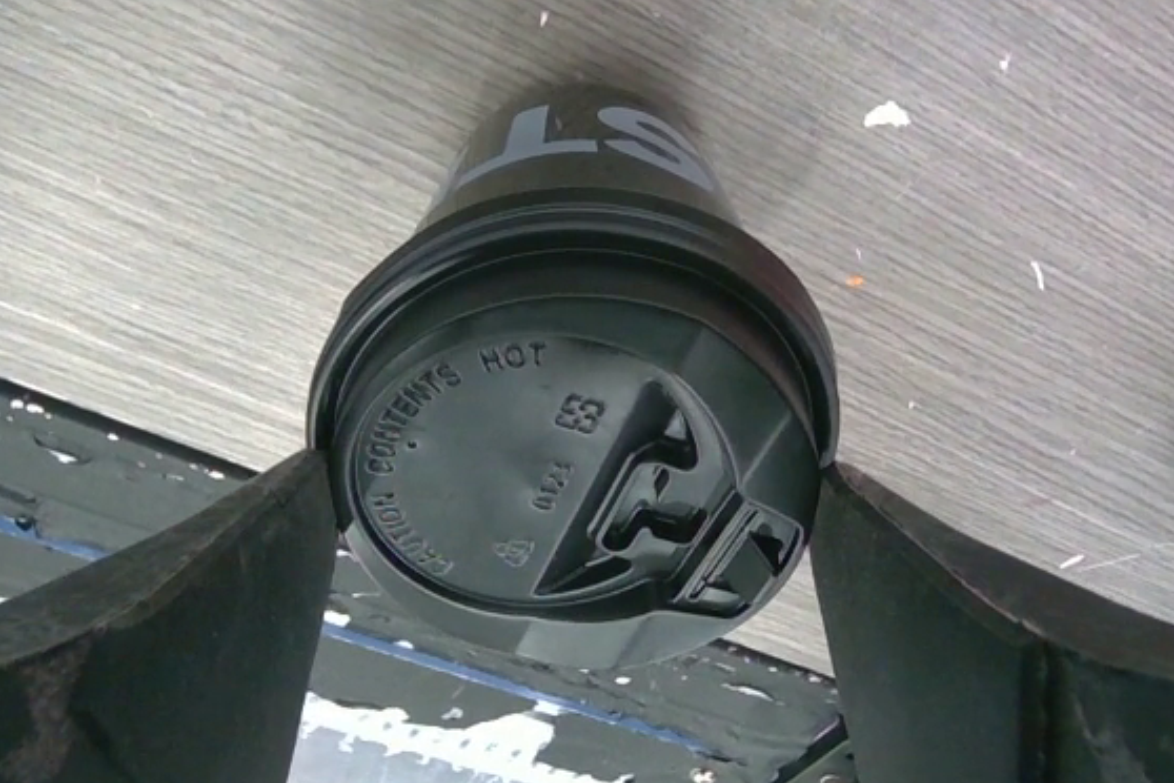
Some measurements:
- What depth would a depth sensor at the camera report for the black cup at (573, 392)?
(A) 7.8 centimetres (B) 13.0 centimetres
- B
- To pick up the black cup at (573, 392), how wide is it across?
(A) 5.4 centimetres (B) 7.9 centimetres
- B
